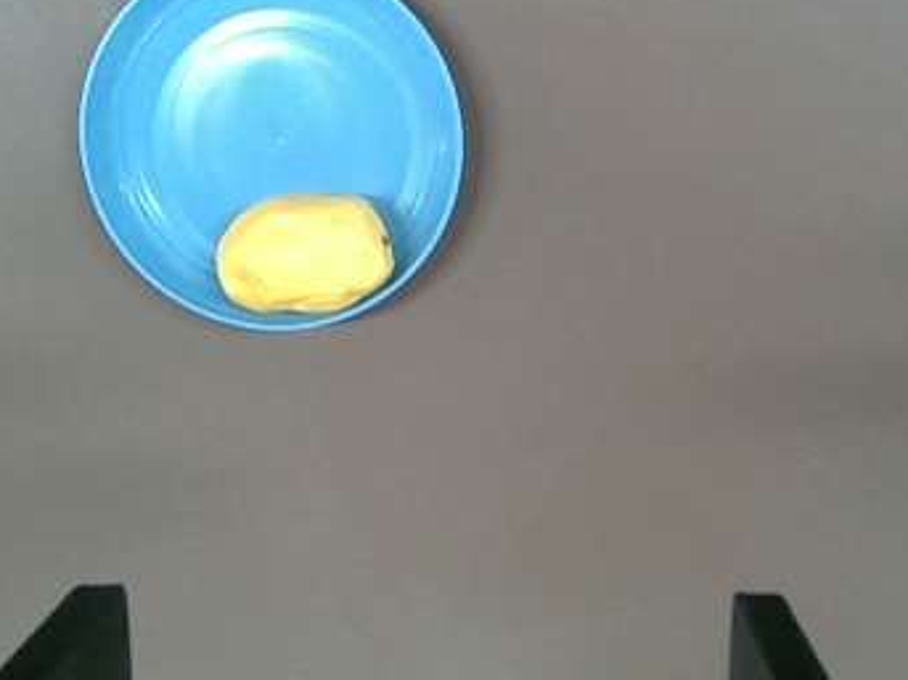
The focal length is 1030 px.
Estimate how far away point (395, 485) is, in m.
0.59
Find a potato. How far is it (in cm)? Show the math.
Pixel: (308, 255)
Edge pixels: (218, 254), (390, 254)
Span in pixels = 390 − 218 = 172 px
Physical span ≈ 8.8 cm
Depth = focal length × physical span / span in pixels = 1030 × 8.8 / 172 = 52.7 cm
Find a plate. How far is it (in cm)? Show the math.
Pixel: (263, 75)
Edge pixels: (80, 137), (461, 137)
Span in pixels = 461 − 80 = 381 px
Physical span ≈ 20.0 cm
Depth = focal length × physical span / span in pixels = 1030 × 20.0 / 381 = 54.1 cm
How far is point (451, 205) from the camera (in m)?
0.54
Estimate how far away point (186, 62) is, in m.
0.54
